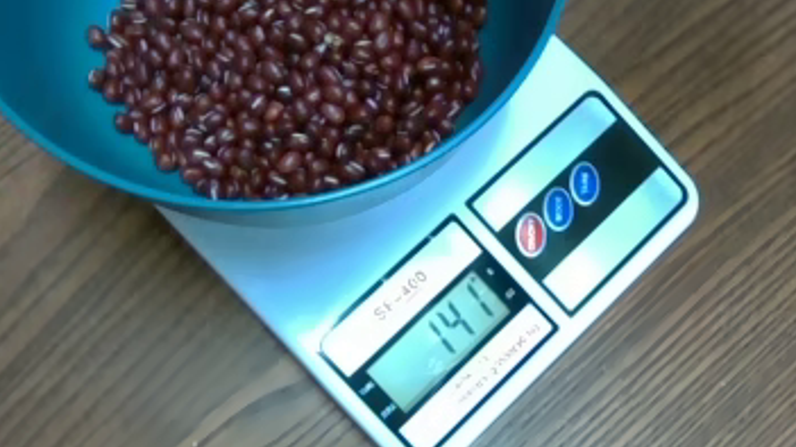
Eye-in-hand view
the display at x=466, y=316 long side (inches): 2
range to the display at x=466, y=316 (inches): 10
